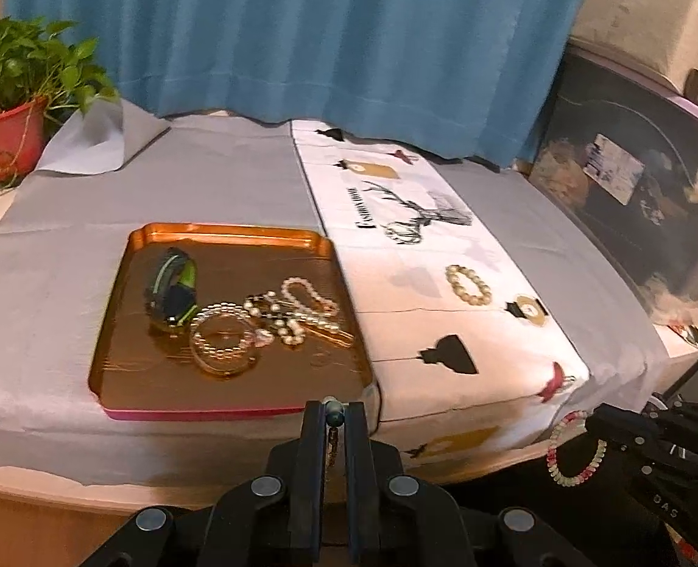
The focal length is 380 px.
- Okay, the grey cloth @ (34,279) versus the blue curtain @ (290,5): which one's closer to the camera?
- The closer one is the grey cloth.
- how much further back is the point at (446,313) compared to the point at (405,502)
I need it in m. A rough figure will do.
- By about 0.38 m.
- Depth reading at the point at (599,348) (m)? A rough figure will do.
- Estimated at 0.48 m.
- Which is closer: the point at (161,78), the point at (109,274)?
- It's the point at (109,274).
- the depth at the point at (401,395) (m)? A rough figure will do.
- About 0.34 m.
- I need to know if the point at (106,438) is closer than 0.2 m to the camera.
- no
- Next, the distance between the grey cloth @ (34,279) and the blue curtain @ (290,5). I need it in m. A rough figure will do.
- Best guess: 0.65 m.
